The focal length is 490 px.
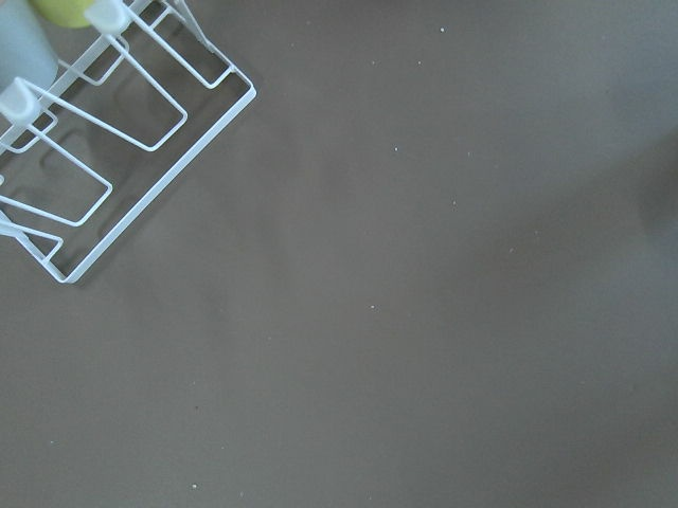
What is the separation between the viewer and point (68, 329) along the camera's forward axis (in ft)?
1.352

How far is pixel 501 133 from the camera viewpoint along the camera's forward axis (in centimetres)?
41.0

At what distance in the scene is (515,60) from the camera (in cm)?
41.5

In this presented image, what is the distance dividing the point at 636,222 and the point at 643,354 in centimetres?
10.5

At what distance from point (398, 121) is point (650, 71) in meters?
0.214

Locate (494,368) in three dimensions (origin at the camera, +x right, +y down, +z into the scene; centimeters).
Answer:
(12.4, 9.0, 39.5)

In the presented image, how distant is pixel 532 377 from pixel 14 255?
44.3cm

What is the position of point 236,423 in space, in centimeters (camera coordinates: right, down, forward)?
(-8.3, 13.6, 40.0)

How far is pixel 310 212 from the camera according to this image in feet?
1.349

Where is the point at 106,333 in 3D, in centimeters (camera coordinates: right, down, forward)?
(-19.4, 6.4, 41.1)

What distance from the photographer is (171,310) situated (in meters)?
0.410

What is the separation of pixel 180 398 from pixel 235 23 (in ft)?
1.058

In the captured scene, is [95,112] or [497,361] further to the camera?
[95,112]

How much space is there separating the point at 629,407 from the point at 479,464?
127mm

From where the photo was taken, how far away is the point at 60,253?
41.8 cm

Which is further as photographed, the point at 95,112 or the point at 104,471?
the point at 95,112

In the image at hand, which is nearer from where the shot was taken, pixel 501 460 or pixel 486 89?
pixel 501 460

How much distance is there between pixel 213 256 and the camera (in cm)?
41.2

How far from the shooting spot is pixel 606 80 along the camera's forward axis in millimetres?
410

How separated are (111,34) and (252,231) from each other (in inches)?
7.20

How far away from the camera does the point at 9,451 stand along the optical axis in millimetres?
406
